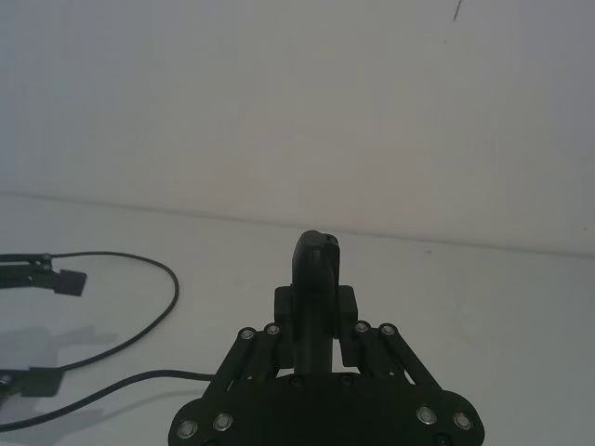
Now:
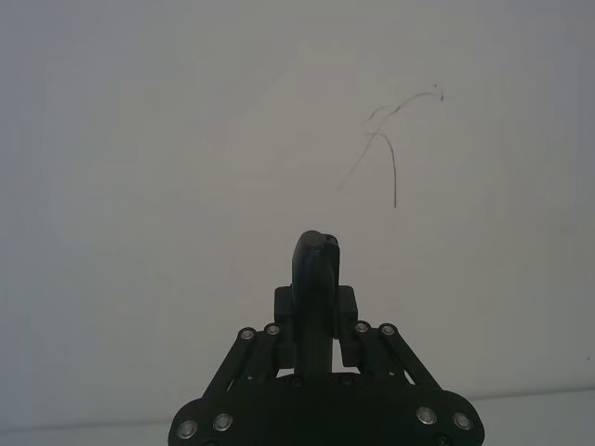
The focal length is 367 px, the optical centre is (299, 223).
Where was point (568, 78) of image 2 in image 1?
out of view
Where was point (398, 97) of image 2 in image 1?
out of view
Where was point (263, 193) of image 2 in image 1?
out of view
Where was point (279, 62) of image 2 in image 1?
out of view
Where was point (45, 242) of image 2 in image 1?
out of view
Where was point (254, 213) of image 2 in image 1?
out of view
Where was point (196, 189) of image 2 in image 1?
out of view
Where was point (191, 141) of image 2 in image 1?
out of view
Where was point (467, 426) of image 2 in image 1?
on the gripper
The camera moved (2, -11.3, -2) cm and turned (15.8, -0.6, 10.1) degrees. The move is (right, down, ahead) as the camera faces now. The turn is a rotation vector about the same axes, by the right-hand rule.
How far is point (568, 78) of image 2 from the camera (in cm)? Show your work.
Same point in image 1: out of view, so can't triangulate
Estimated depth ≈ 39.2 cm
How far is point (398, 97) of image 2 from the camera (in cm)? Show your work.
Same point in image 1: out of view, so can't triangulate
Estimated depth ≈ 39.8 cm
